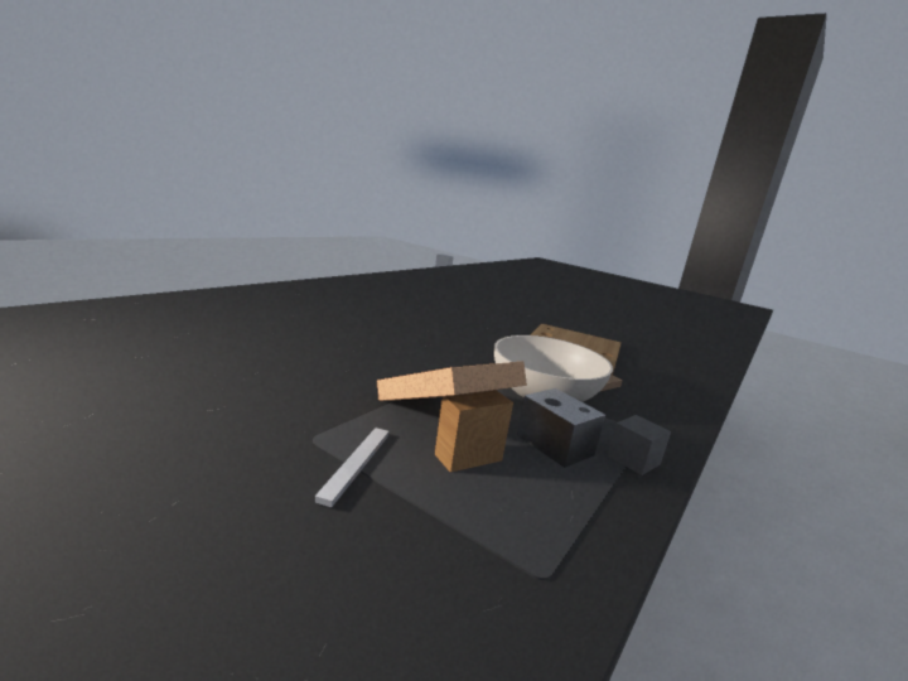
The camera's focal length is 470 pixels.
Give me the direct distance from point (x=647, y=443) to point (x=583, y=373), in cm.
19.8 cm
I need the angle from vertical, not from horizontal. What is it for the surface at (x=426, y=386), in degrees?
0 deg
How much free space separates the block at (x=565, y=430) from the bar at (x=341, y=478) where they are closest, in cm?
14.2 cm
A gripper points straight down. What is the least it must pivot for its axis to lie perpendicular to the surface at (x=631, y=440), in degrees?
90 deg
